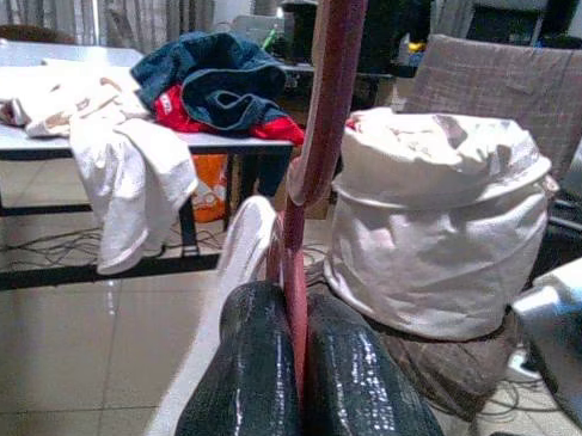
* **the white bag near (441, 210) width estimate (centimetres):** 34.3
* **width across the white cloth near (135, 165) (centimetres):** 15.6
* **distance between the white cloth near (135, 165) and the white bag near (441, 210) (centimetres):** 46.9
